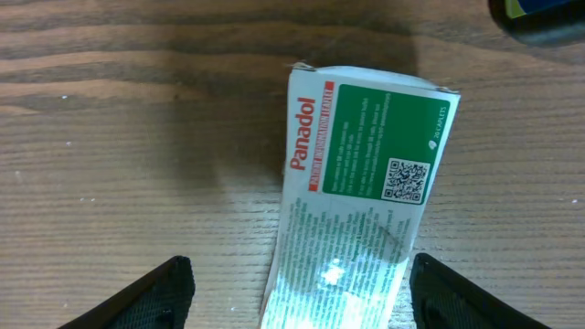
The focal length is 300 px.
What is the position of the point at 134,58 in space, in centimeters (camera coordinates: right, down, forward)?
(-6.7, -4.4, 12.1)

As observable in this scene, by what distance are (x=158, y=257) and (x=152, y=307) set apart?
7.8cm

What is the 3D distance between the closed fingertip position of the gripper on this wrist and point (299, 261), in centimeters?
0.8

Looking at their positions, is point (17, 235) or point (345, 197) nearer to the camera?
point (345, 197)

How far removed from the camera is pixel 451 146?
0.405ft

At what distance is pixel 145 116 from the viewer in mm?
127

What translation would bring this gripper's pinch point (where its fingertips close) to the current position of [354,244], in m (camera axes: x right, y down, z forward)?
(0.020, -0.007, 0.004)

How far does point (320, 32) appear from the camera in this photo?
115mm

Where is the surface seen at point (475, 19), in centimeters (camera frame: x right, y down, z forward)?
(6.8, -5.6, 11.2)

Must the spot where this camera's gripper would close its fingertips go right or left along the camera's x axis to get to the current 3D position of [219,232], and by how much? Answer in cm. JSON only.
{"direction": "left", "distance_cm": 3.5}

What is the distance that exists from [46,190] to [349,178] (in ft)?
0.461

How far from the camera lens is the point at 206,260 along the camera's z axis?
142 millimetres

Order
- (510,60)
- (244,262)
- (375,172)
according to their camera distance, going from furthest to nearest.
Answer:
(244,262) > (510,60) > (375,172)

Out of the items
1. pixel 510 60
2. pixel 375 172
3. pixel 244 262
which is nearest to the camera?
pixel 375 172

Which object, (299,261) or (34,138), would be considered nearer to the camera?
(299,261)

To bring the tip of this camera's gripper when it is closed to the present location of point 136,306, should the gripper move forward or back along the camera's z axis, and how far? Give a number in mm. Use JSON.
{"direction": "back", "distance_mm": 30}

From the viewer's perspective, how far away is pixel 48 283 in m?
0.149

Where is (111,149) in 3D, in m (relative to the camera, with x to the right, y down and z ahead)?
(-0.082, -0.007, 0.131)

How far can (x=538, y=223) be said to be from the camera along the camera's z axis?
0.425ft

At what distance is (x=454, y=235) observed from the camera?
0.435 feet

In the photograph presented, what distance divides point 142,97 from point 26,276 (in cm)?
11.3

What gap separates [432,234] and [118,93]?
0.150 metres

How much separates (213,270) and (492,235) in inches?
5.10

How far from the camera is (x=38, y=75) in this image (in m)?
0.125

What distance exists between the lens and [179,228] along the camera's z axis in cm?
13.8

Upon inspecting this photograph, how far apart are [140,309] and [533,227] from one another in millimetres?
154
